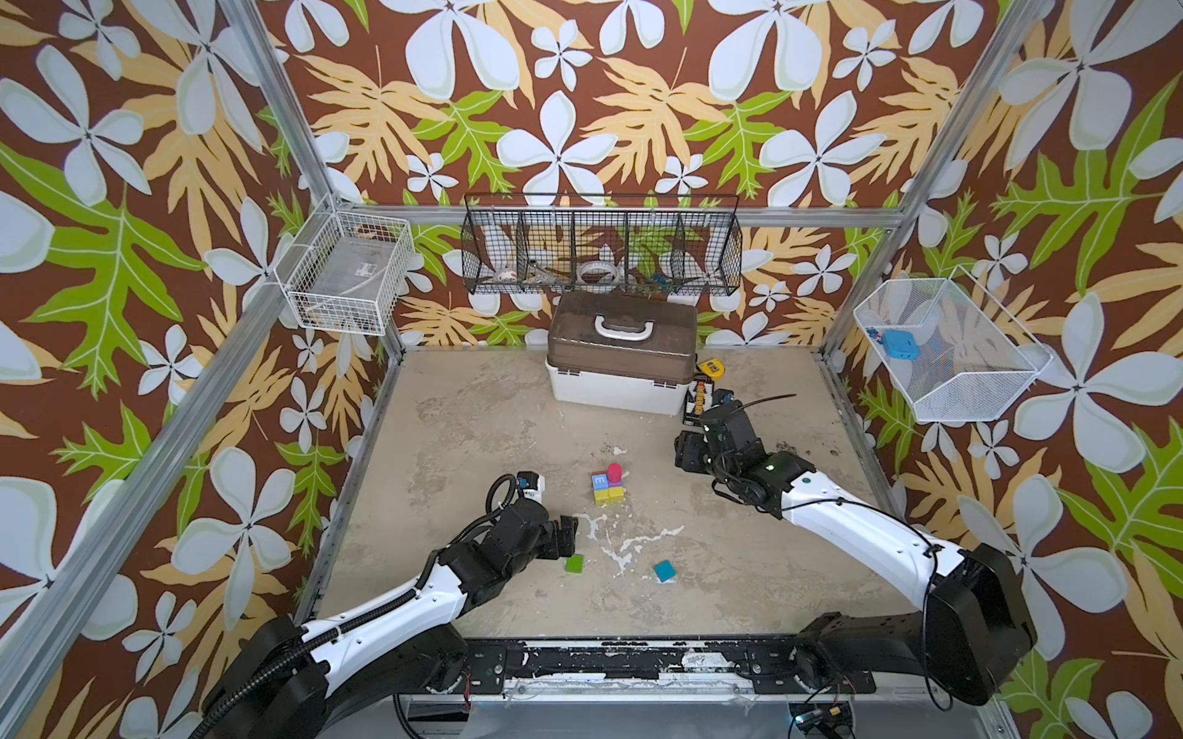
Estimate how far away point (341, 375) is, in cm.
100.9
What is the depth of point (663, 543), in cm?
89.5
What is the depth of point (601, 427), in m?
1.069
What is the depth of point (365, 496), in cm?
97.6
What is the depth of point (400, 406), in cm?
112.0
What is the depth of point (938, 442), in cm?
87.1
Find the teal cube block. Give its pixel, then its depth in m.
(665, 571), 0.863 m
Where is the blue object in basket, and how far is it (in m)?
(901, 344), 0.870 m
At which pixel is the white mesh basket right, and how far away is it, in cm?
(974, 360), 79.2 cm
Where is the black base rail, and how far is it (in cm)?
(484, 666), 75.4 cm
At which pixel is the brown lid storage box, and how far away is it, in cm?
(609, 352), 93.9 cm
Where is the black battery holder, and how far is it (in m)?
(699, 398), 1.103 m
